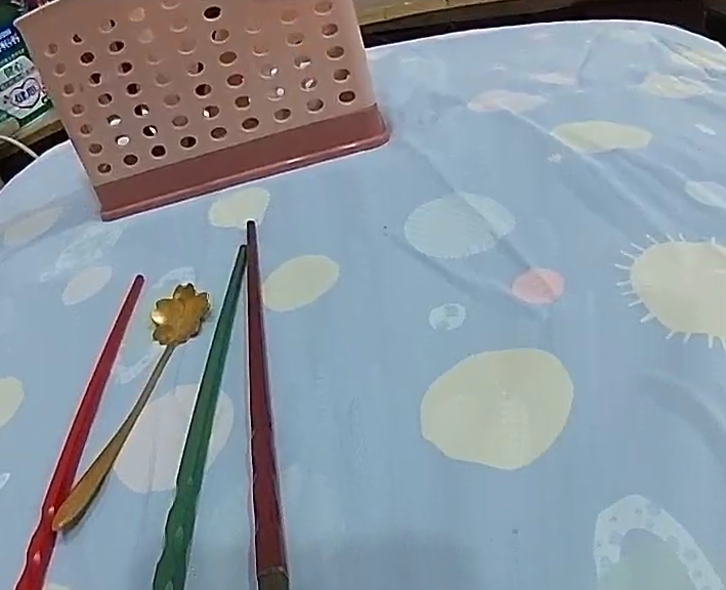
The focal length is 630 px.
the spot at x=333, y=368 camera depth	211 mm
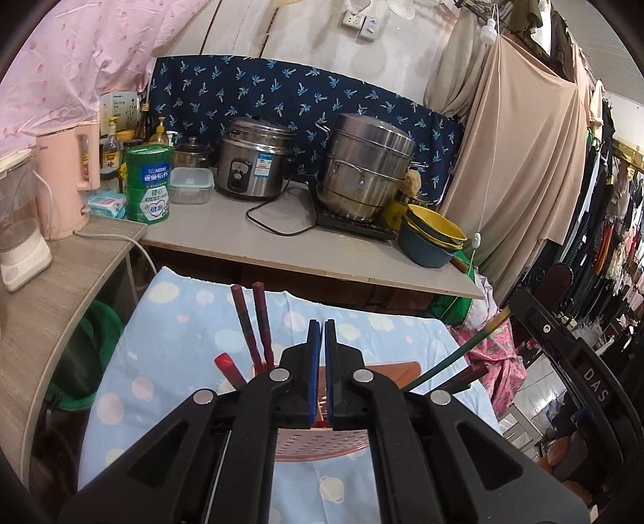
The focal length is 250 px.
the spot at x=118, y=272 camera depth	468 mm
